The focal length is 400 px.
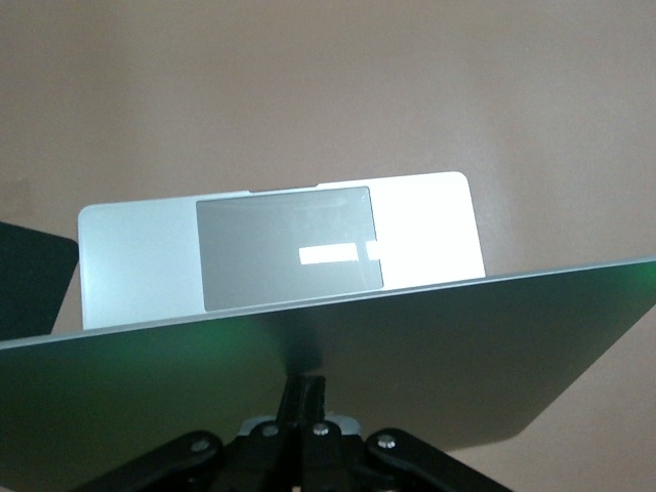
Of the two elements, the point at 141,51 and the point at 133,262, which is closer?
the point at 133,262

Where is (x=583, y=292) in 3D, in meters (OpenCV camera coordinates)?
(0.097, 0.016, 0.152)

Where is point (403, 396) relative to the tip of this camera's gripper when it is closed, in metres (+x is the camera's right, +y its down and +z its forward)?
(0.045, 0.007, 0.024)

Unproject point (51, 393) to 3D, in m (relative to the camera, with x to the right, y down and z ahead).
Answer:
(-0.098, 0.050, 0.138)

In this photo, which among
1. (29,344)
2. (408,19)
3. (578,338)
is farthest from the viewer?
(408,19)

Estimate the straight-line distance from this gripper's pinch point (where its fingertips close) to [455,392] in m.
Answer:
0.08

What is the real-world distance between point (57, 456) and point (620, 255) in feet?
1.36

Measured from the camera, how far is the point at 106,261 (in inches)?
11.24

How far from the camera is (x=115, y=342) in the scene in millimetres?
126

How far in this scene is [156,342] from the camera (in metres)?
0.13

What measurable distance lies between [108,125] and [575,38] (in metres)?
0.42

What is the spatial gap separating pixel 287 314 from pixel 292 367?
0.108ft

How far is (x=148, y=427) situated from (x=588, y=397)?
1.065 feet

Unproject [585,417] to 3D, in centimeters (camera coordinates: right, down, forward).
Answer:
(20.3, 13.3, 31.4)

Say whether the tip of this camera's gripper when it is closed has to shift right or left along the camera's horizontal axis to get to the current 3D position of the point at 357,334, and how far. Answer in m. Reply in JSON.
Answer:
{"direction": "right", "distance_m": 0.020}

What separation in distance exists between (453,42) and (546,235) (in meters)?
0.19

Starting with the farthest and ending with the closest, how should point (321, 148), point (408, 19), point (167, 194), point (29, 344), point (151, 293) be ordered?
point (408, 19) → point (321, 148) → point (167, 194) → point (151, 293) → point (29, 344)

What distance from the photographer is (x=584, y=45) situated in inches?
14.70

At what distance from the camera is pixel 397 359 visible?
16.3cm

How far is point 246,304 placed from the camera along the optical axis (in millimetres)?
292

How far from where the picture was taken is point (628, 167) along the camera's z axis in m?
0.36

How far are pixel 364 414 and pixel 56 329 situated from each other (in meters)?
0.23

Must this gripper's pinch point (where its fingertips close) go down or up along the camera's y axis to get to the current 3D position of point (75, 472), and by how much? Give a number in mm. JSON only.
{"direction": "down", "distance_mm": 41}

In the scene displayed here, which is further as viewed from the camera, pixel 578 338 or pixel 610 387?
pixel 610 387

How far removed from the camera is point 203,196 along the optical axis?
30.2 centimetres

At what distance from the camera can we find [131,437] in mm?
170

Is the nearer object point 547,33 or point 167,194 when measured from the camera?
point 167,194
